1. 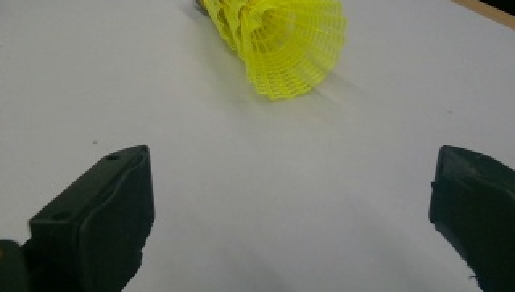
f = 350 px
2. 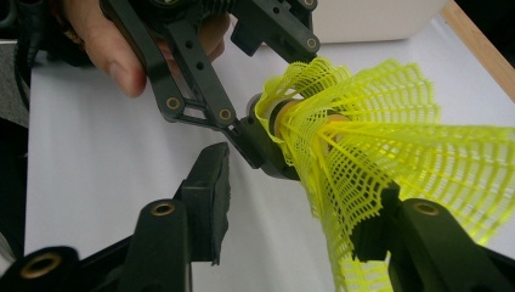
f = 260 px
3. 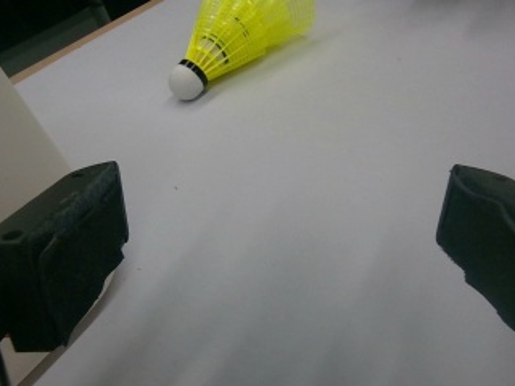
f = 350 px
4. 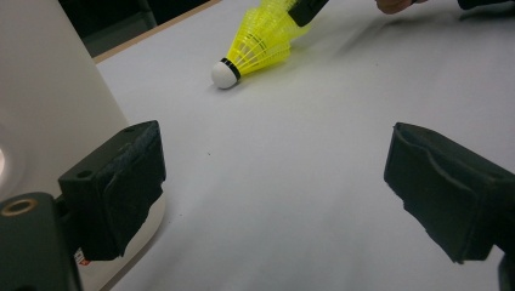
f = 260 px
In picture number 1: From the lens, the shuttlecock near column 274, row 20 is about 22 cm away.
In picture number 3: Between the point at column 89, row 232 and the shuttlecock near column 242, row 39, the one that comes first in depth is the point at column 89, row 232.
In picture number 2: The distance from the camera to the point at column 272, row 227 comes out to 20 cm.
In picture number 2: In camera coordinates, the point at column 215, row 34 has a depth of 15 cm.
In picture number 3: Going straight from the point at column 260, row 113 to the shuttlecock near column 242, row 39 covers 7 cm.
